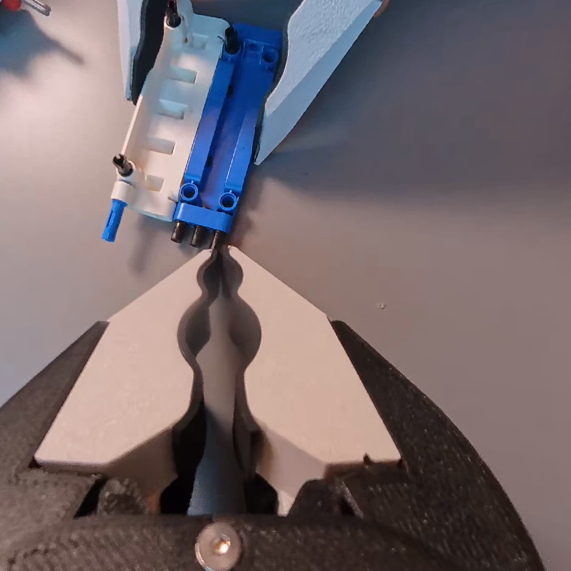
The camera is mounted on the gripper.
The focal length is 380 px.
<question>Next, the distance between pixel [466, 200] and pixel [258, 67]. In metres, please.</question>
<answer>0.100 metres.</answer>
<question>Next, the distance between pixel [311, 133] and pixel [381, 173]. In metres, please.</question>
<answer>0.033 metres.</answer>
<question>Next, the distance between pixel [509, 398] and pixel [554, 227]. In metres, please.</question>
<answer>0.070 metres.</answer>
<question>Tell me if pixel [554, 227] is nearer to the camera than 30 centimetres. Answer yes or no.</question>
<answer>Yes.</answer>
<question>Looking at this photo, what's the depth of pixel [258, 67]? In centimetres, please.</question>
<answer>15.9 centimetres.</answer>
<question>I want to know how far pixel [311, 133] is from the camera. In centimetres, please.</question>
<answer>16.5 centimetres.</answer>
